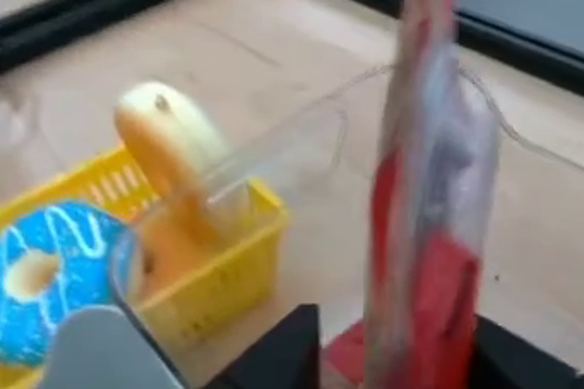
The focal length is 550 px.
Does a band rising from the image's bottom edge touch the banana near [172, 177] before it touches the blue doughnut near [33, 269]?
no
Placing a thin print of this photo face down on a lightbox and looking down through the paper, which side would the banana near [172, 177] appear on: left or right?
right
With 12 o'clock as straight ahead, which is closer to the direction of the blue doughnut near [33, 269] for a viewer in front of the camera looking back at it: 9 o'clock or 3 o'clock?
3 o'clock
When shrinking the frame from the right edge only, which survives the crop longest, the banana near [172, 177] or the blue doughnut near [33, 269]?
the blue doughnut
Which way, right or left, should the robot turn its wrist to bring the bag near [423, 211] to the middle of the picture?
right
